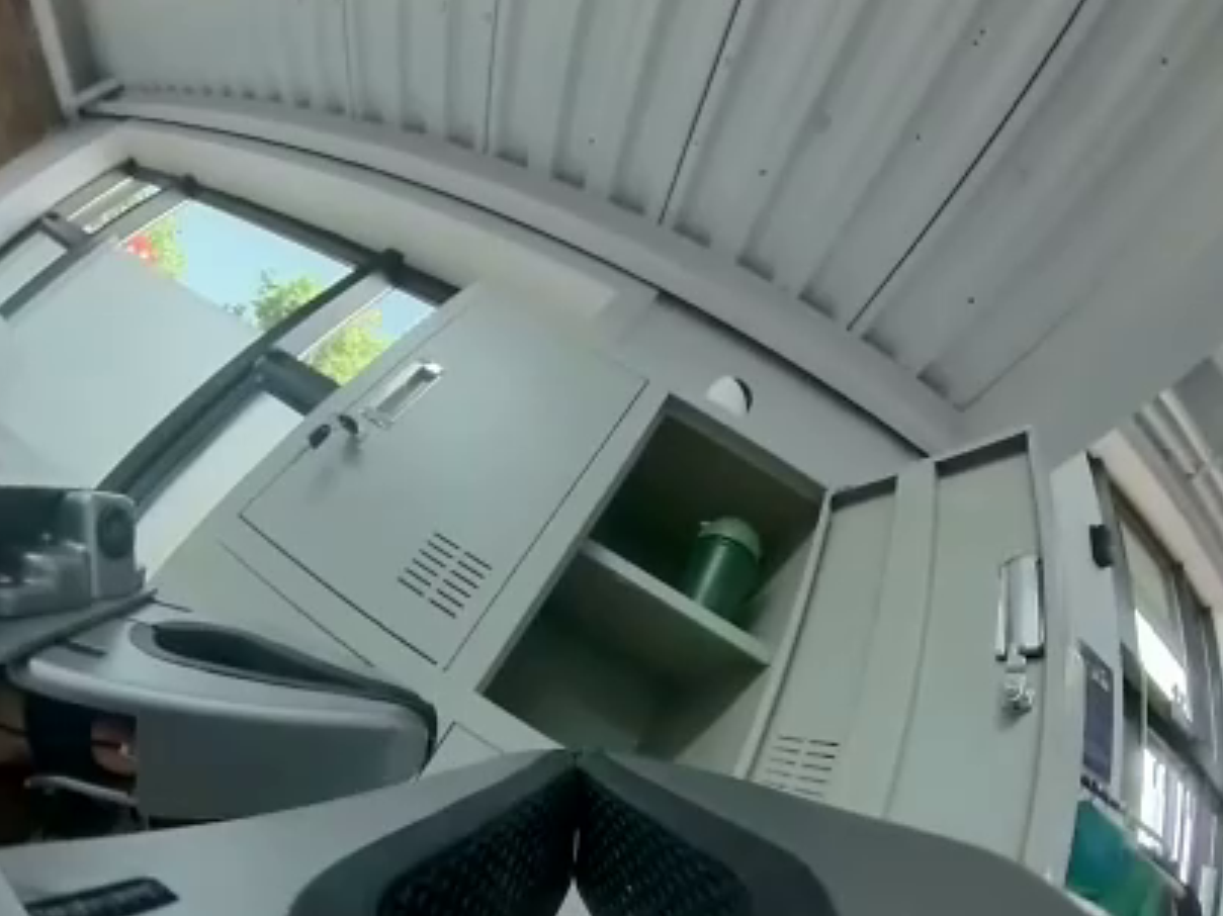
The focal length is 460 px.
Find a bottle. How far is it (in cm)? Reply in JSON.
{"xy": [729, 559], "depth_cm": 54.5}
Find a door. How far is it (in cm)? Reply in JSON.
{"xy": [945, 629], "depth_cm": 30.6}
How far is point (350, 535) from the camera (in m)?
0.400
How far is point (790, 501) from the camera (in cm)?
56.7
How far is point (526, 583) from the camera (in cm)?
41.1
